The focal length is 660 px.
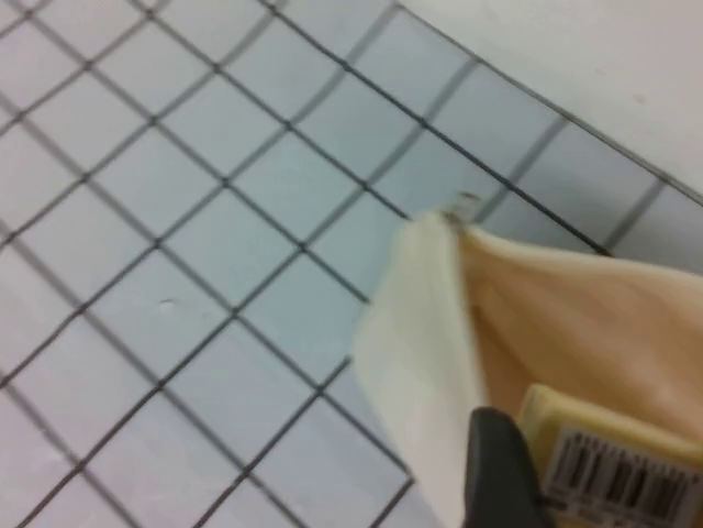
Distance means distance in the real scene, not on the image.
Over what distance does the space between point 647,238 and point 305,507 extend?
19.0cm

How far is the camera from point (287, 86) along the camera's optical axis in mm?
343

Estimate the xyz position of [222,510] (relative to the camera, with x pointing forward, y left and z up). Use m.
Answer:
(0.269, 0.051, -0.093)

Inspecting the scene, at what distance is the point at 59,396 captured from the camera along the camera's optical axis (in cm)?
28.8

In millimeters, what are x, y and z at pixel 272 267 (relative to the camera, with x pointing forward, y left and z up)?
(307, 35, 5)

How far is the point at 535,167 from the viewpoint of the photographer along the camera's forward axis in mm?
319

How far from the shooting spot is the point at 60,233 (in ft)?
1.038

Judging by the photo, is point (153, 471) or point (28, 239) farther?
point (28, 239)

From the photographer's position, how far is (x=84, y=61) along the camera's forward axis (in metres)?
0.353

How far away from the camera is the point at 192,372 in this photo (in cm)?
29.0

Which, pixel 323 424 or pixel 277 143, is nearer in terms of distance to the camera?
pixel 323 424

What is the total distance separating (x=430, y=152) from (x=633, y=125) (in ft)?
0.303

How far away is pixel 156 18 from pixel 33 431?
22.0 centimetres

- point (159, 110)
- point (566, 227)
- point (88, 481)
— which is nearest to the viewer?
point (88, 481)

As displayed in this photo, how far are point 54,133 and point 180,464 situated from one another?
17.9 centimetres

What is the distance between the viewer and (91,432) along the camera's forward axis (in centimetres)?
28.2

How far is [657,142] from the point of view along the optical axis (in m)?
0.304

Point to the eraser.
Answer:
[615,451]
